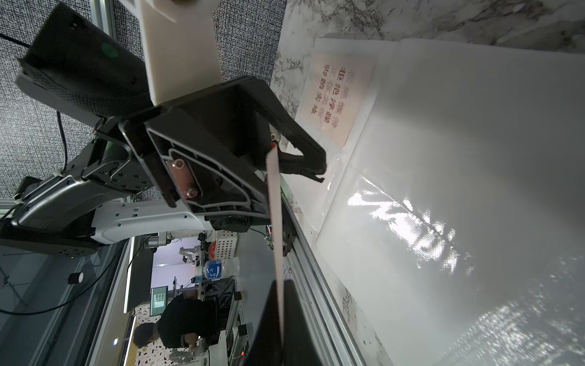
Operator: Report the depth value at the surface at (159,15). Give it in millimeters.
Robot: 97 mm.
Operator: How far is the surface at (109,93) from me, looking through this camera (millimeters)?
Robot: The depth is 148 mm.
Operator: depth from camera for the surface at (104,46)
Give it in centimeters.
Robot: Roughly 14.3 cm.
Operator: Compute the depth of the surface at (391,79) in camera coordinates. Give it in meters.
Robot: About 0.201 m from the camera.
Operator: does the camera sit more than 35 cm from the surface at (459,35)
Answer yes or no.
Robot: no
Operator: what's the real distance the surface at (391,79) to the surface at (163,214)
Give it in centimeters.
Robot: About 39.6 cm.
